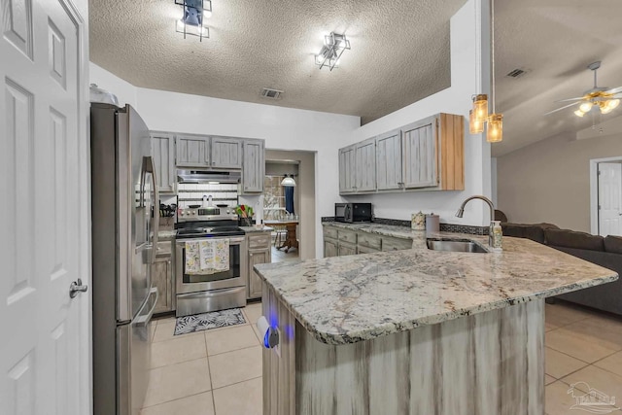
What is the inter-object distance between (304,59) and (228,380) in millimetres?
3265

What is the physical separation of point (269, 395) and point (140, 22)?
3.12 meters

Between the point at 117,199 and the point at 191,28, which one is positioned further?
the point at 191,28

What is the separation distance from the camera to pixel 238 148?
398cm

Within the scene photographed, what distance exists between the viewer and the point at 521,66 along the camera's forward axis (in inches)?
144

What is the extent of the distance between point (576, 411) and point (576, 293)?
2.02m

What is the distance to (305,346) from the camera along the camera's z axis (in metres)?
0.87

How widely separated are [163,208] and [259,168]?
54.7 inches

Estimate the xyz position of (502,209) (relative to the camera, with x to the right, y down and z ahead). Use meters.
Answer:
(5.56, 0.06, 8.00)

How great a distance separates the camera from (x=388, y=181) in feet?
11.9

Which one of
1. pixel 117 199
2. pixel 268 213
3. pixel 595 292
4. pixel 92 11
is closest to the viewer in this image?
pixel 117 199

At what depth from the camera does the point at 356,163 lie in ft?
14.2

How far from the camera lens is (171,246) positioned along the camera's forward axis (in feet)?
10.7

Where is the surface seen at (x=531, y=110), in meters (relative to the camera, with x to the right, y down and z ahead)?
(4.13, -1.83, 5.18)

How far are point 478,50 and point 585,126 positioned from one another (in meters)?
5.94

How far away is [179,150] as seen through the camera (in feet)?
12.1

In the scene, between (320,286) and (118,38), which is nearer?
(320,286)

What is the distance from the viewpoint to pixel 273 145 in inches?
173

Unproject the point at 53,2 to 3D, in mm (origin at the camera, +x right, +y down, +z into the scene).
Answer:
(-1030, -822, 1106)

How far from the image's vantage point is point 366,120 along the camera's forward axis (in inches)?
204

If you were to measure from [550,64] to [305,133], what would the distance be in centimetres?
351

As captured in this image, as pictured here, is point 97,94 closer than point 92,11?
Yes

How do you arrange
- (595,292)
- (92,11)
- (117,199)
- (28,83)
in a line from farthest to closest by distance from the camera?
(595,292), (92,11), (117,199), (28,83)
